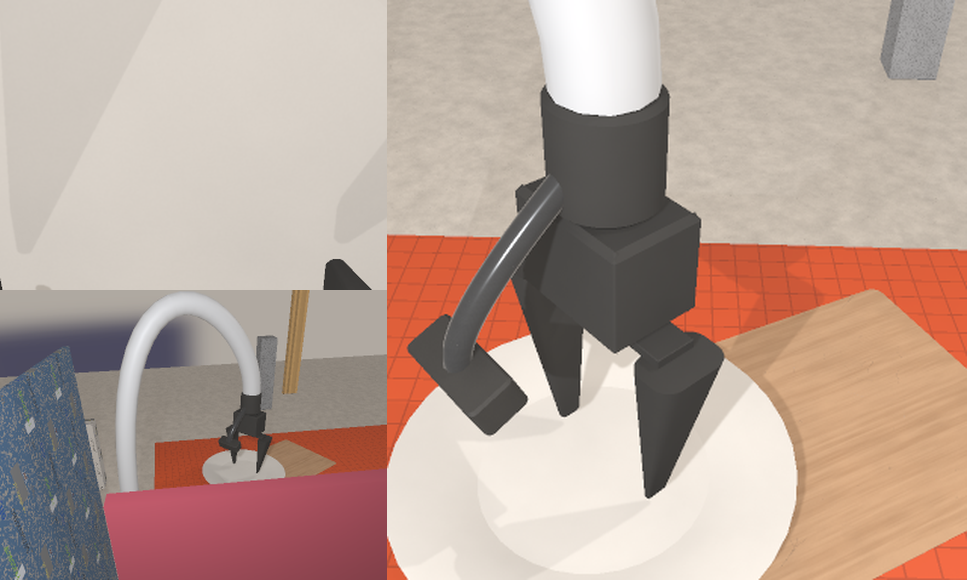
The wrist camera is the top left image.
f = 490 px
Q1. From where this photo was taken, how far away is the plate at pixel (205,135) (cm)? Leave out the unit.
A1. 12

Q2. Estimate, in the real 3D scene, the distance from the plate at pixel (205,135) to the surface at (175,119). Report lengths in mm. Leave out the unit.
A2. 8

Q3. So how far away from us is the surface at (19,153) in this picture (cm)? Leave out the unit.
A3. 12

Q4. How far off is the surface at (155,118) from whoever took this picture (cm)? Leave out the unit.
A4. 12

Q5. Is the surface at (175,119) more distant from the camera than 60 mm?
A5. yes

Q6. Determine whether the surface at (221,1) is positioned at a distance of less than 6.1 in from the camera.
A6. yes

